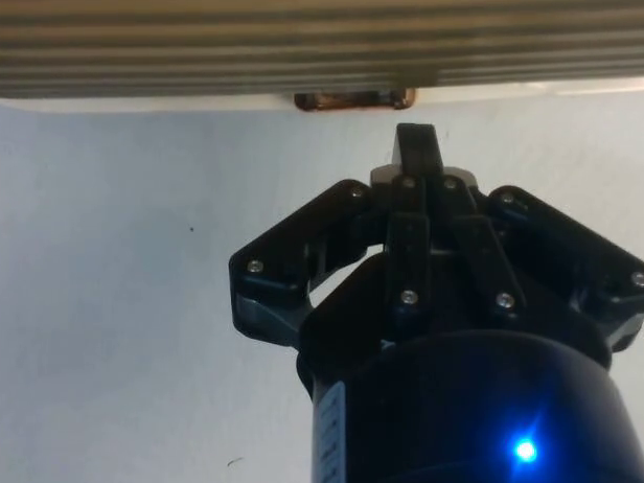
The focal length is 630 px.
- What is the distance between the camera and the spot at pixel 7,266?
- Maybe 43.0 cm.
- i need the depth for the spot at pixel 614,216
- Close to 42.0 cm.
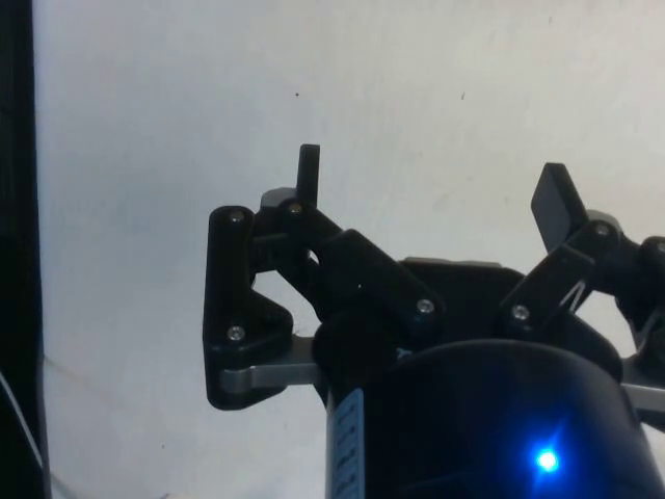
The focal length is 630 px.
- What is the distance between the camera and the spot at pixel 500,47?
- Maybe 42.5 cm.
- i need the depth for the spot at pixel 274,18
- Close to 41.9 cm.
